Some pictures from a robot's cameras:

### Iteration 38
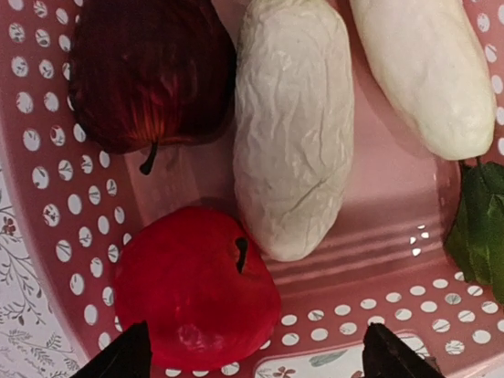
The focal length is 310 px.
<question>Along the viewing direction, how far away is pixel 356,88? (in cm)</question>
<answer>15.1 centimetres</answer>

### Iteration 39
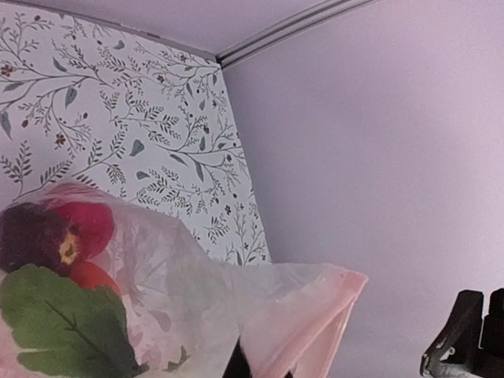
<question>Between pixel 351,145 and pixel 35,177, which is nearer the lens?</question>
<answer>pixel 35,177</answer>
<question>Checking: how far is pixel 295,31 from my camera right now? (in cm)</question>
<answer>60.1 centimetres</answer>
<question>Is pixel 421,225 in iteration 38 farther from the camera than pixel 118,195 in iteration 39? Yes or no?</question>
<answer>no</answer>
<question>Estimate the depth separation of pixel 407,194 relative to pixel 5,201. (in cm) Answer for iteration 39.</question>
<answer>31.0 centimetres</answer>
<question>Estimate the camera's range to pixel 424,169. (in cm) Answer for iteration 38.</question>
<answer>15.7 centimetres</answer>
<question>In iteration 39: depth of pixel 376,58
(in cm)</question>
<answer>54.2 centimetres</answer>
